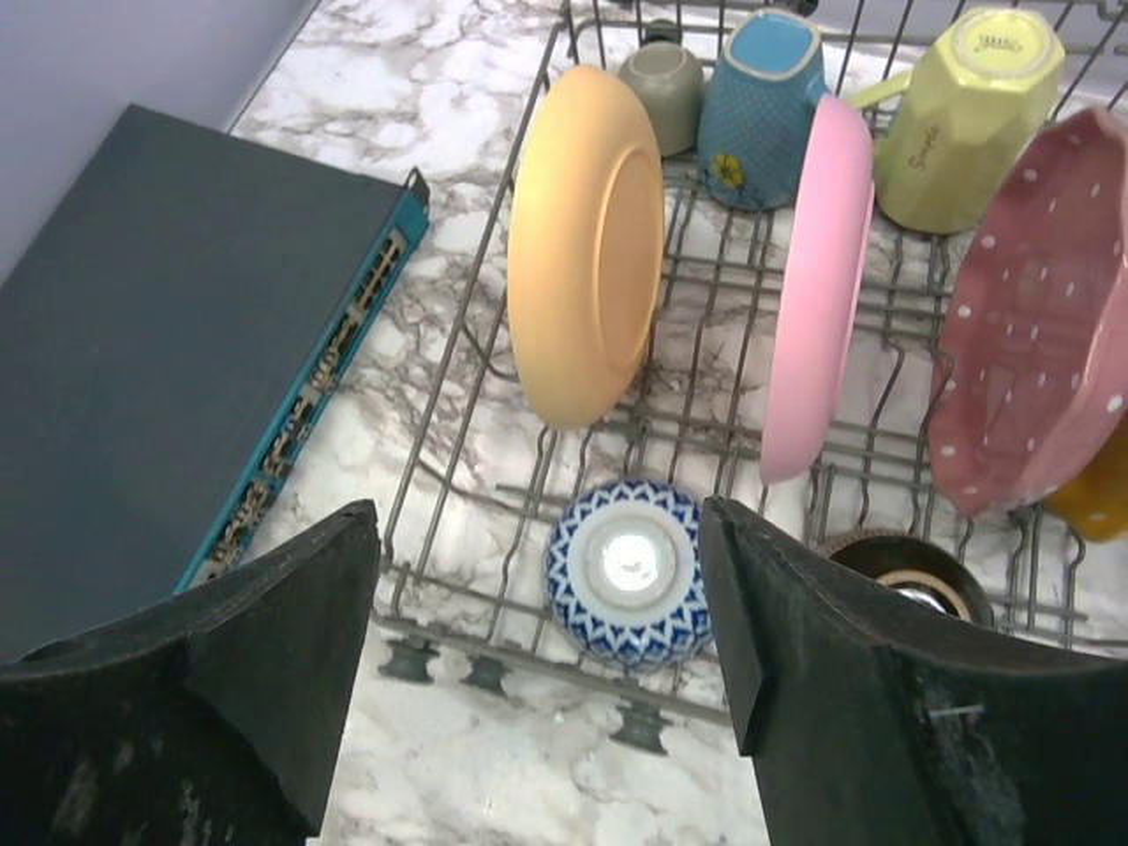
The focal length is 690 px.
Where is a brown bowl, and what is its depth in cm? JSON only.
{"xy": [903, 563], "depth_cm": 34.8}
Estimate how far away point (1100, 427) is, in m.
0.27
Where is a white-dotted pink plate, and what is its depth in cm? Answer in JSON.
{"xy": [1031, 365], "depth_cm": 33.1}
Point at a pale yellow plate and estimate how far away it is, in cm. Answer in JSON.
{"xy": [589, 212], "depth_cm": 32.0}
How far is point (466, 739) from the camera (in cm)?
42.1
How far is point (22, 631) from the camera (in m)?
0.45
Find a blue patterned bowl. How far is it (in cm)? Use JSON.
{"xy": [624, 591], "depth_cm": 36.5}
